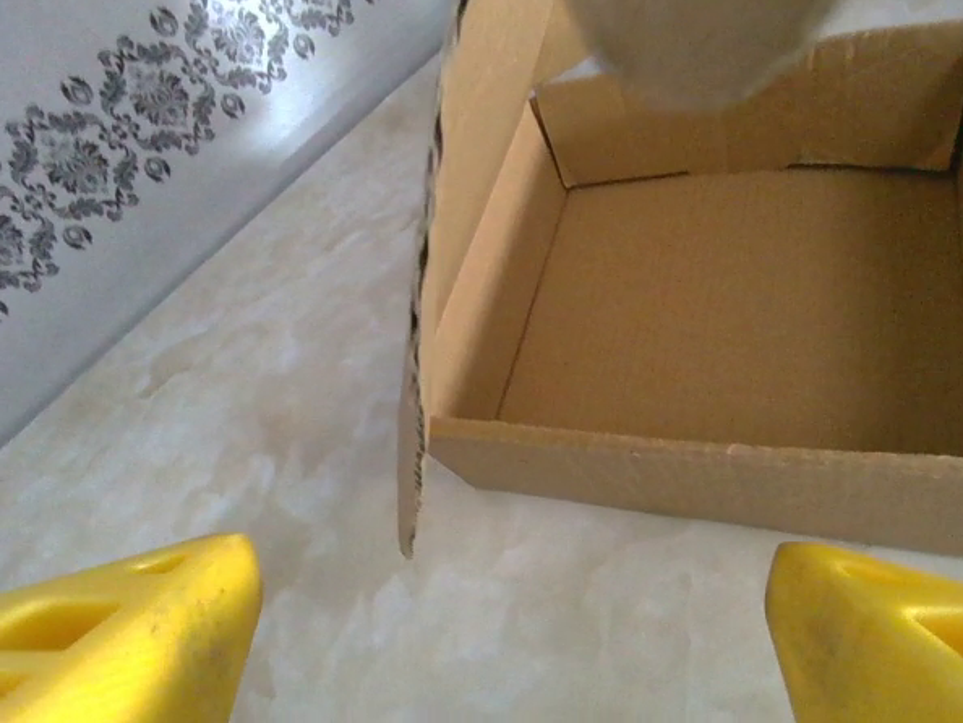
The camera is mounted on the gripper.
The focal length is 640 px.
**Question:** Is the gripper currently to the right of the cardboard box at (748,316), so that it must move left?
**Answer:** no

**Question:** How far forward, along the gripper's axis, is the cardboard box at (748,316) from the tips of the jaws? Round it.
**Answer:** about 13 centimetres

